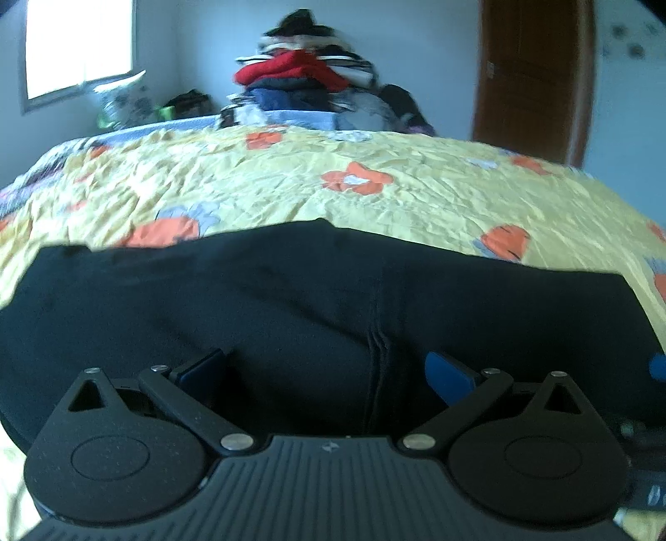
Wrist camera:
**Question:** How much further from the camera does the spot at 369,45 appear to be than the spot at 471,232? Answer in cm. Roughly is fine.
**Answer:** Approximately 162 centimeters.

**Question:** How much further from the camera does the yellow flowered sheet at 291,187 appear to be than the spot at 306,408? Answer in cm. Roughly is fine.
**Answer:** Approximately 23 centimeters.

**Question:** How much further from the camera does the spot at 554,119 appear to be than the spot at 126,310? Answer in cm. Roughly is fine.
**Answer:** Approximately 171 centimeters.

**Question:** How much further from the camera does the spot at 562,120 appear to be than the spot at 431,287? Answer in cm. Roughly is fine.
**Answer:** Approximately 166 centimeters.

